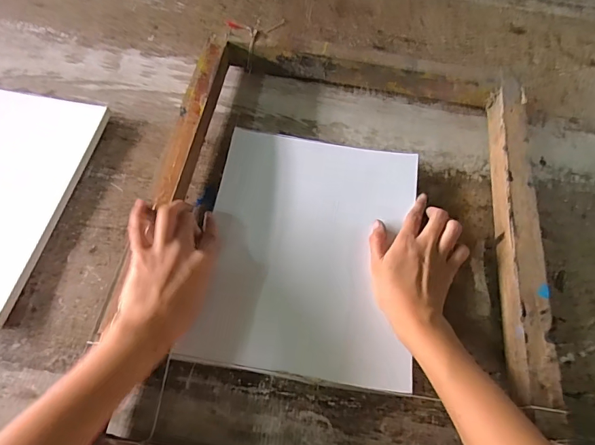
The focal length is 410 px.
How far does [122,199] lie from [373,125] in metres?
0.323

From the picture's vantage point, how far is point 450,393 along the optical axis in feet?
1.056

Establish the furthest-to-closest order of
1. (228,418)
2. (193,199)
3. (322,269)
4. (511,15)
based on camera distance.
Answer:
(511,15) → (193,199) → (322,269) → (228,418)

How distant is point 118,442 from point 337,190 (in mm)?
313

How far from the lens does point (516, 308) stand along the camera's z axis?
0.387 metres

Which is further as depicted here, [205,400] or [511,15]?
[511,15]

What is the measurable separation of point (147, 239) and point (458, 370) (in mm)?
286

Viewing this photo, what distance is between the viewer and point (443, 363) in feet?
1.095

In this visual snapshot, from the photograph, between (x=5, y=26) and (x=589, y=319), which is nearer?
(x=589, y=319)

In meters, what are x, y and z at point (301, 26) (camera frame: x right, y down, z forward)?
(0.007, -0.293, 0.610)

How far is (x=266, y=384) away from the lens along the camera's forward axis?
0.380m

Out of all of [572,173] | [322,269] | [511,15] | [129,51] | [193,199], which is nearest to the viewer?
[322,269]

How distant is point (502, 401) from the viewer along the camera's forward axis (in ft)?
0.987

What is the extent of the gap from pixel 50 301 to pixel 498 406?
1.337ft

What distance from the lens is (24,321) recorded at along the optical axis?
0.394 meters

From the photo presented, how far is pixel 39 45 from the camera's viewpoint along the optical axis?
1.835 feet

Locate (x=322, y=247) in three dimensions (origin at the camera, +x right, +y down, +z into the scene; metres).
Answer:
(0.027, 0.026, 0.432)

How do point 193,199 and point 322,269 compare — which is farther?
point 193,199

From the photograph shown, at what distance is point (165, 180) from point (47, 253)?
0.143 m

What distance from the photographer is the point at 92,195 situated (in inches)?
18.11

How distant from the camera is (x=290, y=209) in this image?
0.452 meters

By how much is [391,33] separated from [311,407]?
535 millimetres

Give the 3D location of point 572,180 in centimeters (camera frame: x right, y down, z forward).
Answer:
(34.4, -5.3, 51.1)
